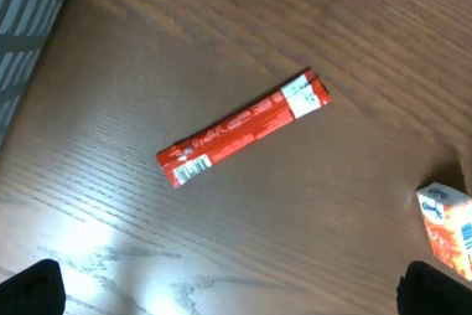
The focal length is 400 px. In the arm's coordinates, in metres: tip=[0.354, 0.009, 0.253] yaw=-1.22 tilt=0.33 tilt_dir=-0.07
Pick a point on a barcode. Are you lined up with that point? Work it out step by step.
Barcode: at (185, 171)
Going straight down, the gripper lands at: (184, 131)
Error right in the image ≈ 0.000 m
Error up in the image ≈ -0.035 m
Image right, in the arm's axes = (cos(yaw), sin(yaw)) = (cos(-1.22), sin(-1.22)) = (0.344, -0.939)
Image up, in the arm's axes = (-sin(yaw), cos(yaw)) = (0.939, 0.344)
Move = error right * image right + error up * image up = 0.000 * (0.344, -0.939) + (-0.035) * (0.939, 0.344) = (-0.033, -0.012) m
New position = tip + move = (0.354, 0.009) + (-0.033, -0.012) = (0.321, -0.003) m
Distance to move = sqrt((-0.033)^2 + (-0.012)^2) = 0.035 m
Lined up (within 0.02 m)? 0.035 >= 0.02, so no
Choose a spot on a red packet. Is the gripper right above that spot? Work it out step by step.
Red packet: at (301, 96)
Going straight down, the gripper lands at: (184, 131)
Error right in the image ≈ 0.102 m
Error up in the image ≈ 0.032 m
Image right, in the arm's axes = (cos(yaw), sin(yaw)) = (cos(-1.22), sin(-1.22)) = (0.344, -0.939)
Image up, in the arm's axes = (-sin(yaw), cos(yaw)) = (0.939, 0.344)
Move = error right * image right + error up * image up = 0.102 * (0.344, -0.939) + 0.032 * (0.939, 0.344) = (0.065, -0.085) m
New position = tip + move = (0.354, 0.009) + (0.065, -0.085) = (0.419, -0.076) m
Distance to move = sqrt(0.065^2 + (-0.085)^2) = 0.107 m
Lined up (within 0.02 m)? 0.107 >= 0.02, so no
